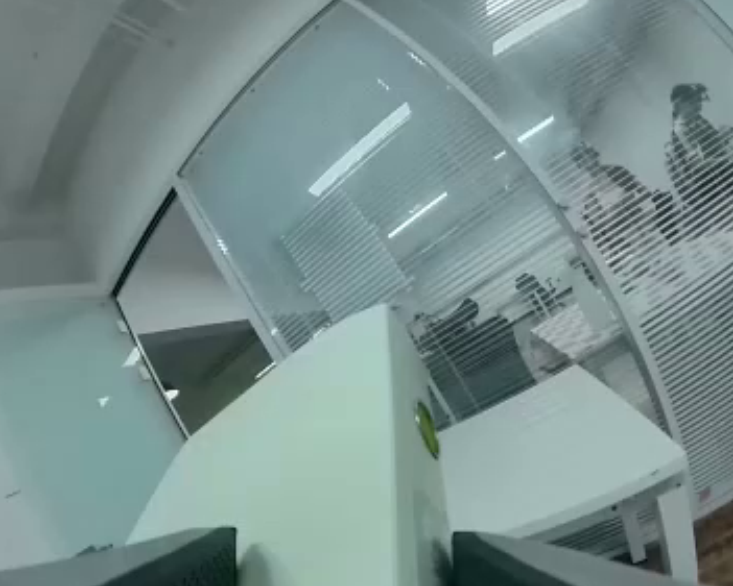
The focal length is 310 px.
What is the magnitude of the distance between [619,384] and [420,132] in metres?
1.002

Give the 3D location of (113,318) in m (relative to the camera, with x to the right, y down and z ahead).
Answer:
(-1.519, 0.068, 1.602)

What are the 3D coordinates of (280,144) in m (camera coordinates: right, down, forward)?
(-0.317, -0.584, 1.207)

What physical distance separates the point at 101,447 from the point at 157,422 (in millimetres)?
344

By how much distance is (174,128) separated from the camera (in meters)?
1.363

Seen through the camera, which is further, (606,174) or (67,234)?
(67,234)

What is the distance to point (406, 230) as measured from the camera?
3.440 feet

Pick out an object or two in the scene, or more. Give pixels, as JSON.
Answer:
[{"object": "small green sticker", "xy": [424, 428]}, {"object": "board", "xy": [324, 457]}]

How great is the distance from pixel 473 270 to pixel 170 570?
101.6cm

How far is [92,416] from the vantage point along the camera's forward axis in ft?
3.826

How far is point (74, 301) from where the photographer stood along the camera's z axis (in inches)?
57.47

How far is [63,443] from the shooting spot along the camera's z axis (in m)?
0.977

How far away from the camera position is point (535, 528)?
0.340 metres

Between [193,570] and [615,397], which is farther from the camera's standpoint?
[615,397]

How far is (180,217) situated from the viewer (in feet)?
4.902

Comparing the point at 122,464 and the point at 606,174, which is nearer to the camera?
the point at 606,174

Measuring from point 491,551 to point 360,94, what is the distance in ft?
4.249

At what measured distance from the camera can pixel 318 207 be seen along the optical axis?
115.3cm
